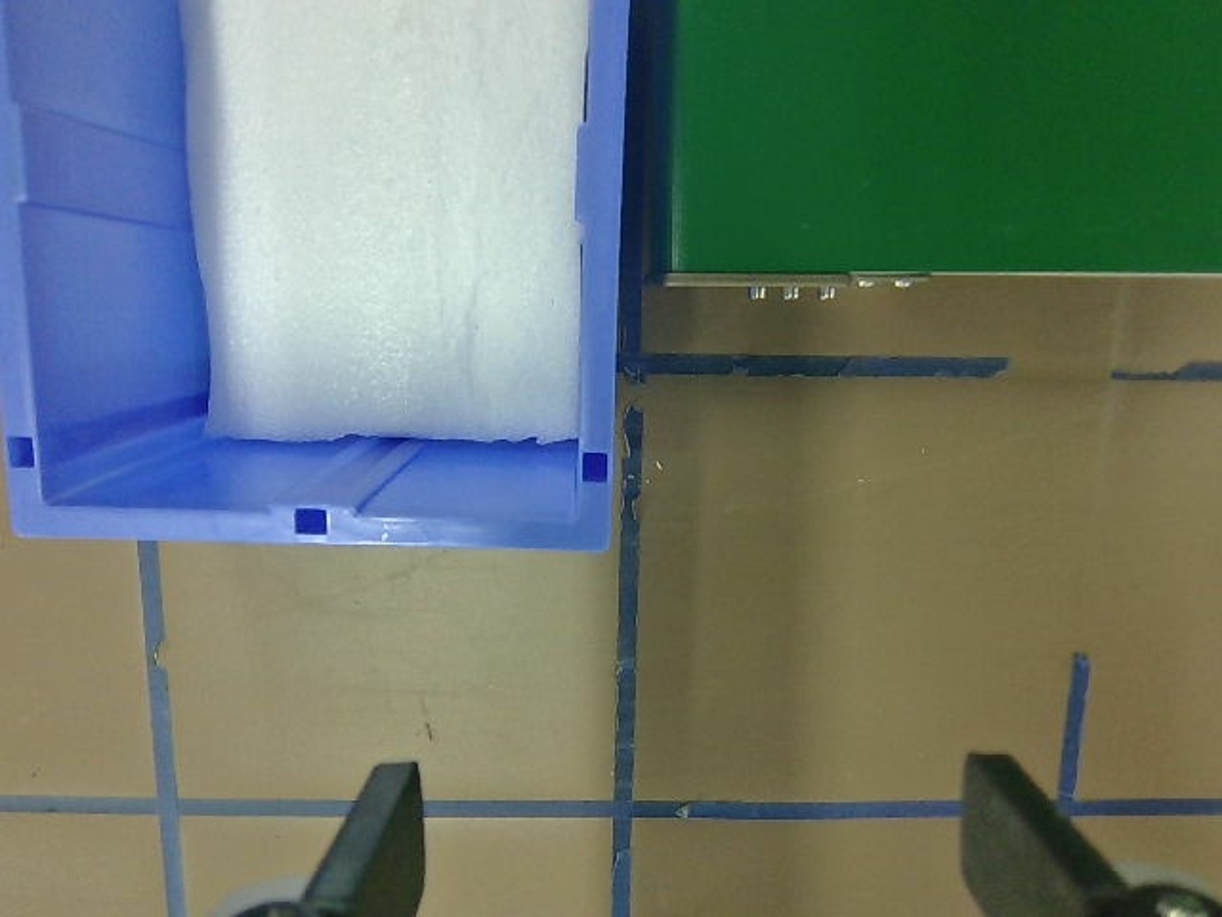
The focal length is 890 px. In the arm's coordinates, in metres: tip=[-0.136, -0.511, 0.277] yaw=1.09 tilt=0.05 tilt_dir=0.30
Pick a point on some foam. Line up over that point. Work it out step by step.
Foam: at (384, 144)
Going straight down, the gripper lands at: (626, 494)
Offset right in the picture ≈ -0.101 m
Offset up in the picture ≈ 0.162 m
Picture right, in the arm's axes = (cos(yaw), sin(yaw)) = (cos(1.09), sin(1.09)) = (0.462, 0.887)
Picture up, in the arm's axes = (-sin(yaw), cos(yaw)) = (-0.887, 0.462)
Move = offset right · picture right + offset up · picture up = -0.101 · (0.462, 0.887) + 0.162 · (-0.887, 0.462) = (-0.190, -0.015) m
New position = tip + move = (-0.136, -0.511) + (-0.190, -0.015) = (-0.326, -0.526) m
Distance to move = √((-0.190)² + (-0.015)²) = 0.191 m
Lined up before moving (within 0.02 m)? 0.191 ≥ 0.02, so no
